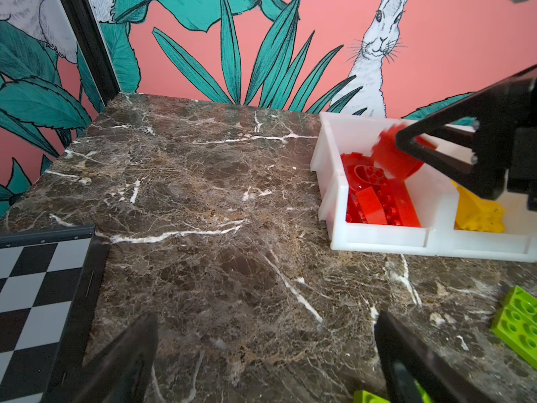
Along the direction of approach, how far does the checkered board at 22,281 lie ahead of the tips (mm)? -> 78
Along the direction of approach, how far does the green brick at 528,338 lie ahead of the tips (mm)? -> 73
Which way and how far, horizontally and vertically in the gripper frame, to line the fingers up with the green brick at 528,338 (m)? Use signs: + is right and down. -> [+0.258, +0.126]
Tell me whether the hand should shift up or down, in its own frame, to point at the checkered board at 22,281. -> down
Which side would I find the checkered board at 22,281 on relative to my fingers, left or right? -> left
